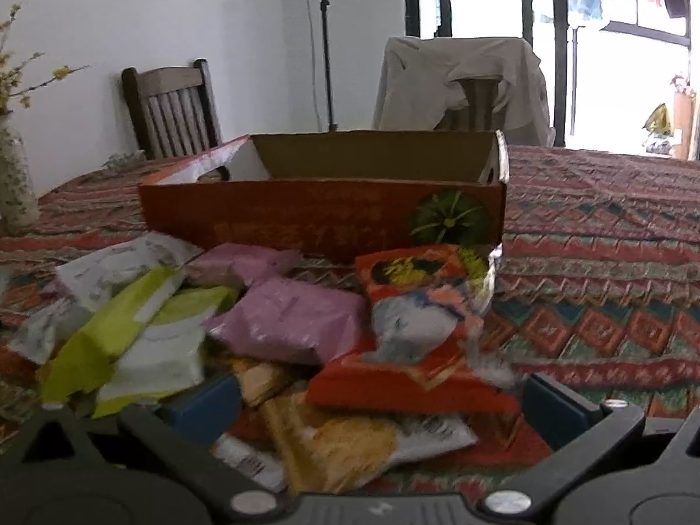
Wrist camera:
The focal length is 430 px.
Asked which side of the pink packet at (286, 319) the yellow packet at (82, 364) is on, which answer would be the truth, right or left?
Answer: left
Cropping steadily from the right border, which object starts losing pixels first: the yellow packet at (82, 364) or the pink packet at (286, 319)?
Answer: the pink packet
